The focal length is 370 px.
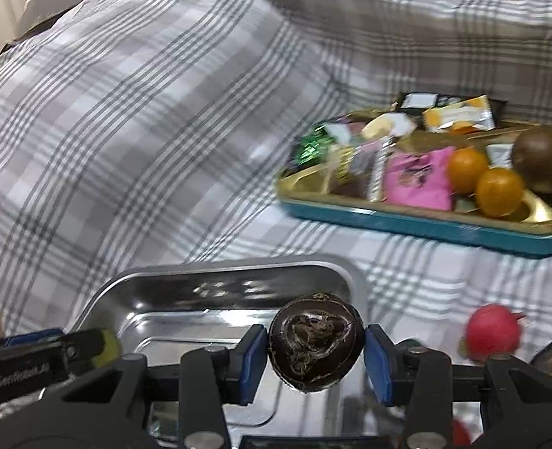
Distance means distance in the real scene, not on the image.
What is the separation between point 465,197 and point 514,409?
0.256 m

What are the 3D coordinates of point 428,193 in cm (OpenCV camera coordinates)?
(12.7, -2.7, 29.9)

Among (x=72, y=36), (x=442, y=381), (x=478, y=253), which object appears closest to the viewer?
(x=442, y=381)

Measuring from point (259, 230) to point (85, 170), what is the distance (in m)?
0.196

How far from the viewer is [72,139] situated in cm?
36.1

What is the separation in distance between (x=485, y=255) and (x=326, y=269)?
126 millimetres

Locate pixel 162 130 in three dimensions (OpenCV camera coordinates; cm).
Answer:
(-12.6, -10.3, 39.5)

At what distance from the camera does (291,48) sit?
1.561 ft

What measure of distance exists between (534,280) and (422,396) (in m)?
0.223

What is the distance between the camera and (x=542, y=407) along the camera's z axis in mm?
55

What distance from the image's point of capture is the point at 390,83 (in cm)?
46.1

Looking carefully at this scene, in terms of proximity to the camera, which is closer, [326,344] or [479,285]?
[326,344]

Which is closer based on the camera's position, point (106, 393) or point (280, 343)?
point (106, 393)

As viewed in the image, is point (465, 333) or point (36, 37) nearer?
point (465, 333)

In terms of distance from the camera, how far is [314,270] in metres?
0.272

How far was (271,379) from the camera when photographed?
0.240 m

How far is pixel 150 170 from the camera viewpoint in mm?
391

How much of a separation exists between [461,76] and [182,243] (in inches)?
15.18

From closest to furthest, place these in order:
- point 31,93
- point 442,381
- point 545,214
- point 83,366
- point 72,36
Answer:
point 442,381 → point 83,366 → point 545,214 → point 31,93 → point 72,36

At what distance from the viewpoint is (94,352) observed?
207 millimetres

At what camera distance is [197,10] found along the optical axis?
1.472ft

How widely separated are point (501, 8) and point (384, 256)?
0.935ft

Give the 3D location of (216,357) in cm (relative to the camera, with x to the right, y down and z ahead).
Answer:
(-1.6, 3.4, 9.3)
